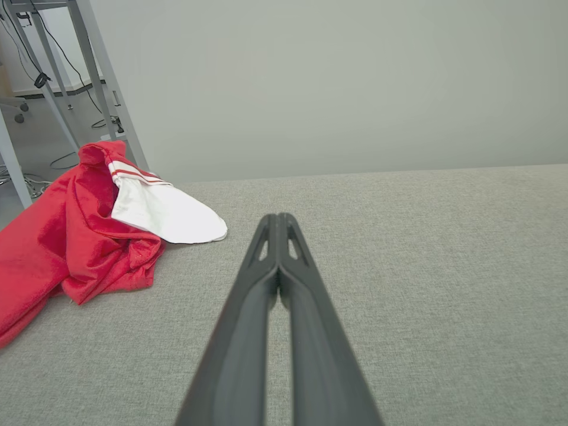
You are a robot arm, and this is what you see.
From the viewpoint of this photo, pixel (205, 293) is 28.3 cm away.
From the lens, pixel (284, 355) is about 23.1 cm away.
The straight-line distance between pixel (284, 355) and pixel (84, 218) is 24.8 cm.
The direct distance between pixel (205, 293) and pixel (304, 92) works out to 47.0 cm.
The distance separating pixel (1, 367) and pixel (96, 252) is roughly 12.4 cm.
